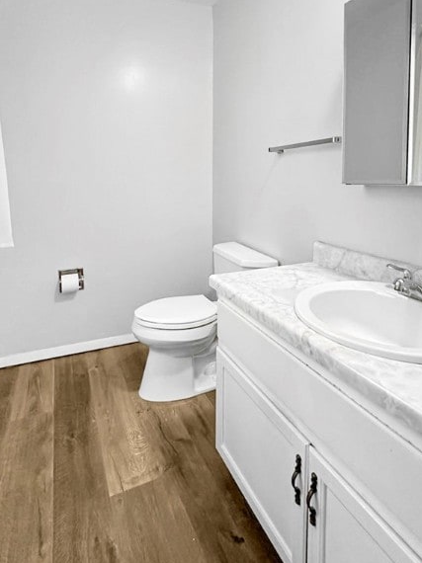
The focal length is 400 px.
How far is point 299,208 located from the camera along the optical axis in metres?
1.88

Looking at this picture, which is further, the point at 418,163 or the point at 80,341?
the point at 80,341

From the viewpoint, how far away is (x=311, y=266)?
5.52 ft

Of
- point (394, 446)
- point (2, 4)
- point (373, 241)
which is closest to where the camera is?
point (394, 446)

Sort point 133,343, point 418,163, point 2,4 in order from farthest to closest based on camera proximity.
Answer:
point 133,343
point 2,4
point 418,163

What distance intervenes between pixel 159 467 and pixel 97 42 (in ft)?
7.67

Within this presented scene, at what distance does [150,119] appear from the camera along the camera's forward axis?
8.42 feet

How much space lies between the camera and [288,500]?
112cm

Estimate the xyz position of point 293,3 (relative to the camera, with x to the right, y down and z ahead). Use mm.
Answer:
(378, -1283, 1779)

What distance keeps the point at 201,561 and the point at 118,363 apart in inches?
55.8

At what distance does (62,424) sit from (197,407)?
2.12 ft

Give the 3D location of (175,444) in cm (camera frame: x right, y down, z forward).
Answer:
(-15, 71, 179)

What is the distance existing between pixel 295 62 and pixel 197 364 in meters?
1.61

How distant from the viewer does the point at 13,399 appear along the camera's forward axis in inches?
84.6

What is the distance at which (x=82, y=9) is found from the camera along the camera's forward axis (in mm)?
2280

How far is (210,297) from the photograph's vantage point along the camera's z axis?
293 cm

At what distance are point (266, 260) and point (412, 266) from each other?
0.85 m

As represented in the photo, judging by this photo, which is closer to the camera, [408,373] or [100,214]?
[408,373]

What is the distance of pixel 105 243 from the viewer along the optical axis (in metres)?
2.60

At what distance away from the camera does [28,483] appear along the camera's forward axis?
62.0 inches

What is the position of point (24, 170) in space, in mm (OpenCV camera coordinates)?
(-1091, -651, 2317)

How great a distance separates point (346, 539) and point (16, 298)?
218 centimetres

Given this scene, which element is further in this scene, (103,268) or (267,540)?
(103,268)
